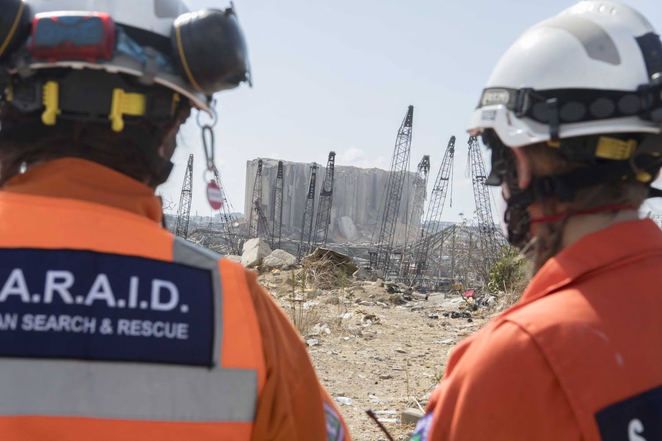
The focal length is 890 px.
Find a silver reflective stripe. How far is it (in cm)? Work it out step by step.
Pixel: (209, 263)
Edge pixels: (188, 241), (220, 361)
Size in the image = √((220 − 188)² + (361 − 241)²) = 124 px
True size ≈ 12.1 cm
Distance from the camera = focal length × true size / size in the image = 890 × 12.1 / 124 = 86.8 cm
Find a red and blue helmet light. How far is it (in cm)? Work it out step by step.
Pixel: (72, 36)
Edge pixels: (30, 38), (114, 35)
Size in the image = √((114 − 30)² + (38 − 35)²) = 84 px
True size ≈ 8.8 cm
Distance from the camera = focal length × true size / size in the image = 890 × 8.8 / 84 = 93.2 cm
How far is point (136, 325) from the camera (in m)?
0.82
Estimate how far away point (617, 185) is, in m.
0.96
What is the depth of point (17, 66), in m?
0.94
